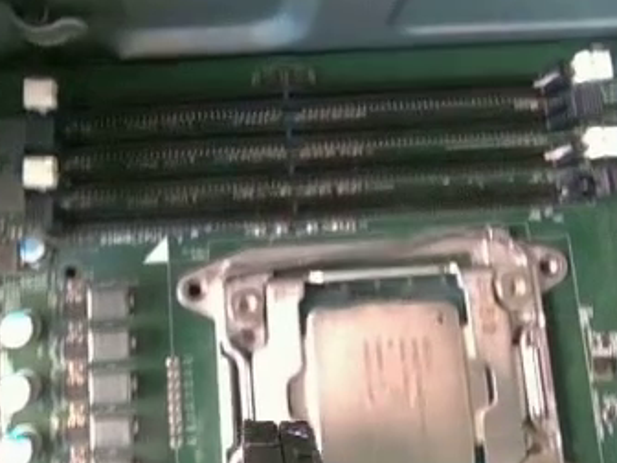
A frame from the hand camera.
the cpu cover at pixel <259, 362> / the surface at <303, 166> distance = 5 cm
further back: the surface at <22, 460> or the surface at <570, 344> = the surface at <570, 344>
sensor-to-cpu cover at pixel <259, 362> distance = 18 cm
